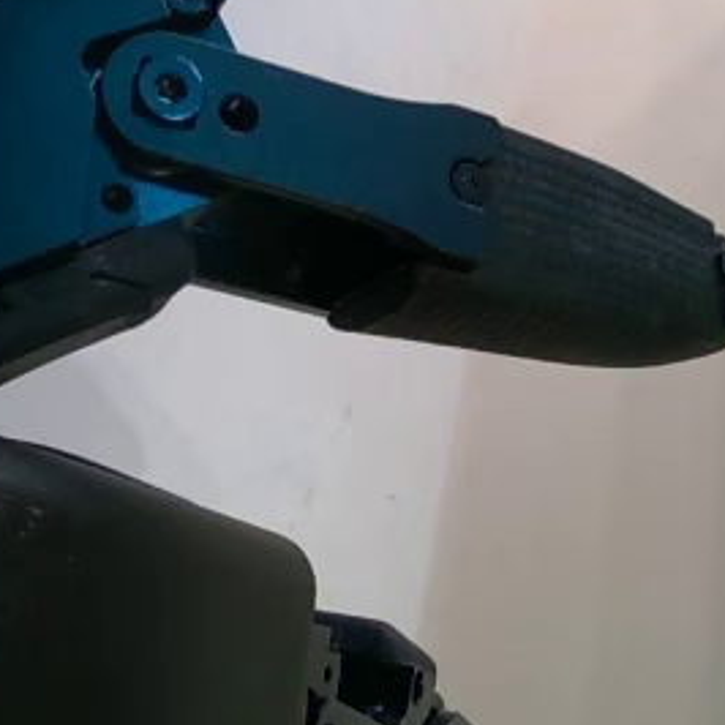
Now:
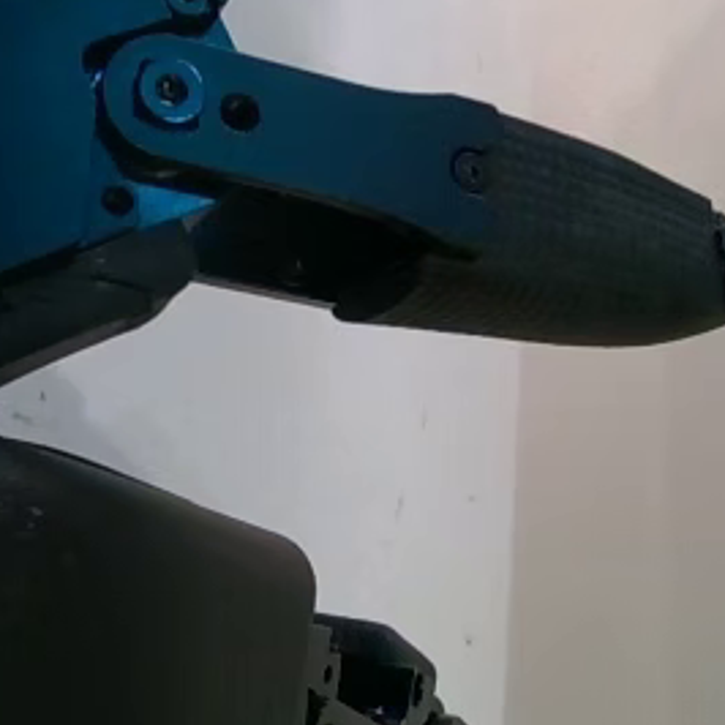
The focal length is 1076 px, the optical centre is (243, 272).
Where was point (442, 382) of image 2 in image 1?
[384, 383]
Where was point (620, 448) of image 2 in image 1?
[562, 470]
